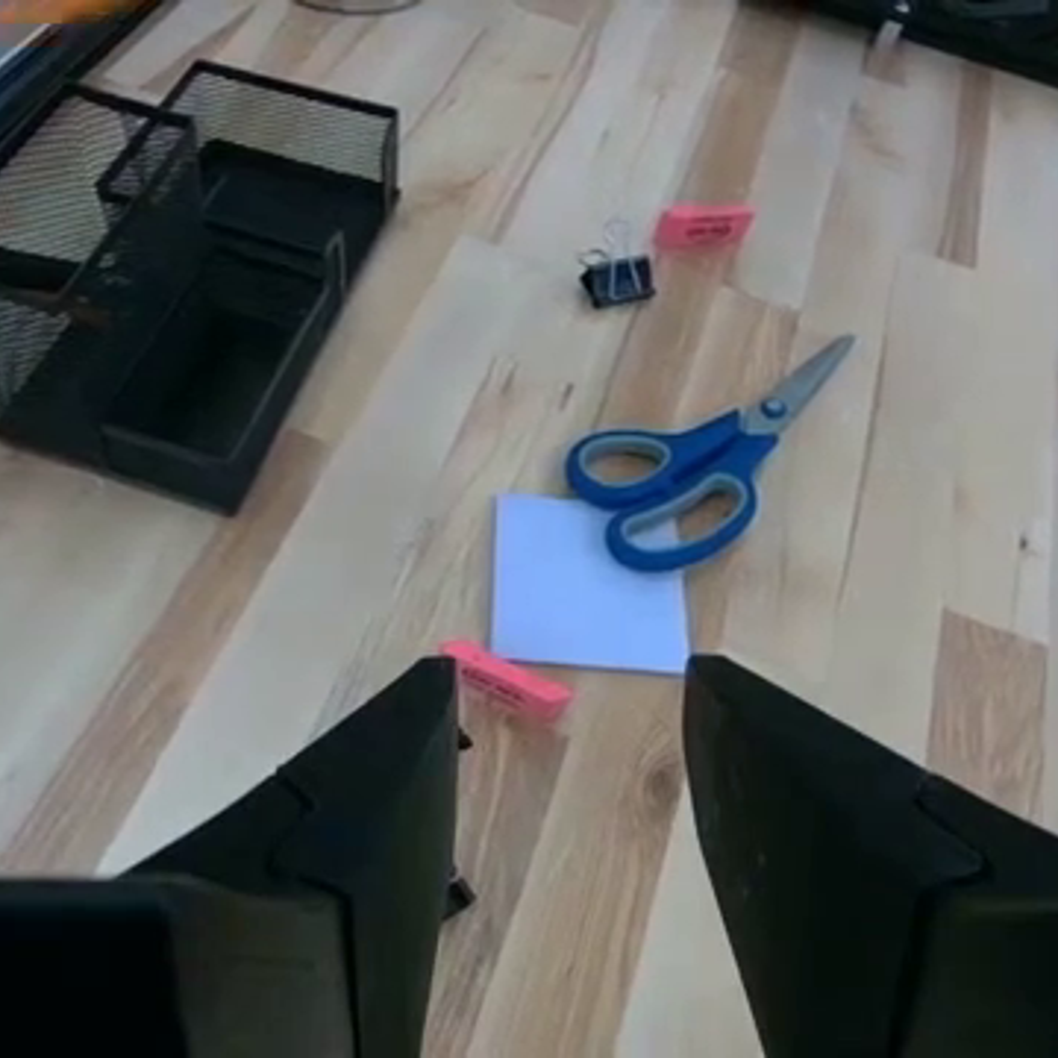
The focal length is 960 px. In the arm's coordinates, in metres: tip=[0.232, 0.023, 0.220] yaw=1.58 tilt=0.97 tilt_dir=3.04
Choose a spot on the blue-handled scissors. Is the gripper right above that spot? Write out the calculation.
Blue-handled scissors: pixel (709, 456)
Going straight down, the gripper lands at: (409, 1019)
Gap right in the picture ≈ 0.117 m
Gap up in the picture ≈ 0.218 m
Picture right, in the arm's axes = (cos(yaw), sin(yaw)) = (cos(1.58), sin(1.58)) = (-0.009, 1.000)
Picture up, in the arm's axes = (-sin(yaw), cos(yaw)) = (-1.000, -0.009)
Move = gap right × picture right + gap up × picture up = 0.117 × (-0.009, 1.000) + 0.218 × (-1.000, -0.009) = (-0.219, 0.115) m
Goal = tip + move = (0.232, 0.023) + (-0.219, 0.115) = (0.013, 0.138) m
Distance to move = √((-0.219)² + 0.115²) = 0.247 m
Lined up (within 0.02 m)? 0.247 ≥ 0.02, so no
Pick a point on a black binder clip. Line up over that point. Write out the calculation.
Black binder clip: pixel (618, 277)
Going straight down, the gripper lands at: (409, 1019)
Gap right in the picture ≈ 0.084 m
Gap up in the picture ≈ 0.325 m
Picture right, in the arm's axes = (cos(yaw), sin(yaw)) = (cos(1.58), sin(1.58)) = (-0.009, 1.000)
Picture up, in the arm's axes = (-sin(yaw), cos(yaw)) = (-1.000, -0.009)
Move = gap right × picture right + gap up × picture up = 0.084 × (-0.009, 1.000) + 0.325 × (-1.000, -0.009) = (-0.326, 0.081) m
Goal = tip + move = (0.232, 0.023) + (-0.326, 0.081) = (-0.094, 0.104) m
Distance to move = √((-0.326)² + 0.081²) = 0.336 m
Lined up already (within 0.02 m)? 0.336 ≥ 0.02, so no
